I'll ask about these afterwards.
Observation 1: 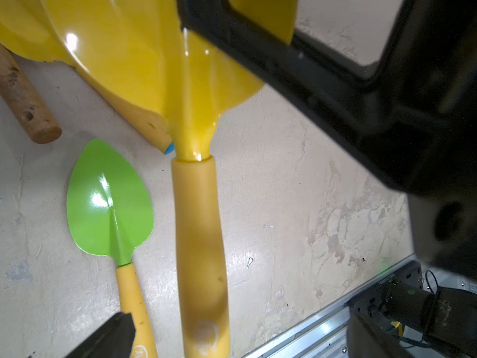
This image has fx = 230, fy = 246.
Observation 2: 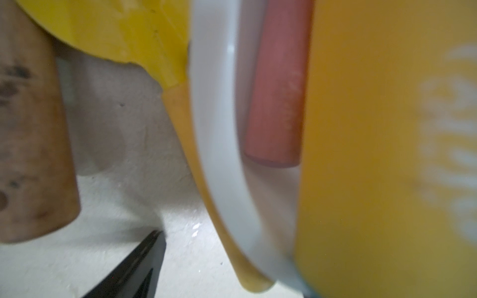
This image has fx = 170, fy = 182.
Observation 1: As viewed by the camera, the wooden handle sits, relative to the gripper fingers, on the left.
